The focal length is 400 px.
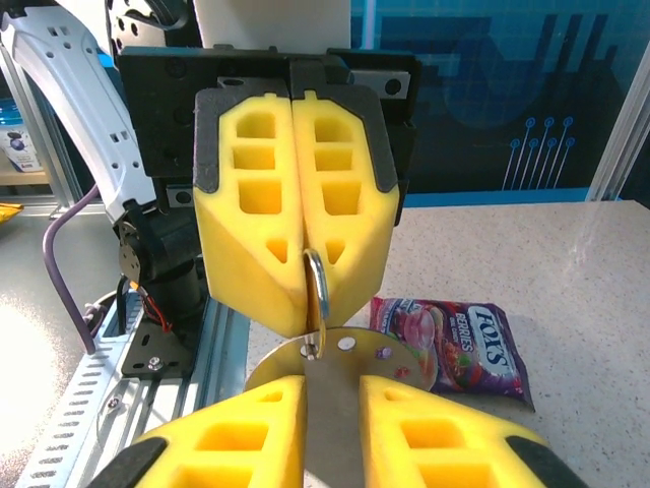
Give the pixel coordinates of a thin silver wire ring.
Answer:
(317,283)

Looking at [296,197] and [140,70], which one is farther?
[140,70]

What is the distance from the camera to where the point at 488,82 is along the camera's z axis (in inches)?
26.51

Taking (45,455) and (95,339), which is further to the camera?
(95,339)

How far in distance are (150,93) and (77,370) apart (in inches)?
15.23

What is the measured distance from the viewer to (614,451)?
340 millimetres

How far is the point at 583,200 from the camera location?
77.9cm

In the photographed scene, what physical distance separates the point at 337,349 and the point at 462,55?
679mm

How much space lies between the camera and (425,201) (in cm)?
75.0

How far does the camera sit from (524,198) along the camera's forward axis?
771 millimetres

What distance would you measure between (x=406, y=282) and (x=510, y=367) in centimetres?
18.2

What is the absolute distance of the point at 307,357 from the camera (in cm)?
9.7

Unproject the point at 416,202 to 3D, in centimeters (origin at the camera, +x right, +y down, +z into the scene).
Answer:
(16.9, -8.5, 74.5)

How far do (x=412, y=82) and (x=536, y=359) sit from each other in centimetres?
38.3

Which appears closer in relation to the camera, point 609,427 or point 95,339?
point 609,427

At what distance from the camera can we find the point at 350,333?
0.330 feet

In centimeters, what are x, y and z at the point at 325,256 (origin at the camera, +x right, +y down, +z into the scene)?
(0.0, 0.2, 9.0)

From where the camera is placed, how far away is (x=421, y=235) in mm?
631
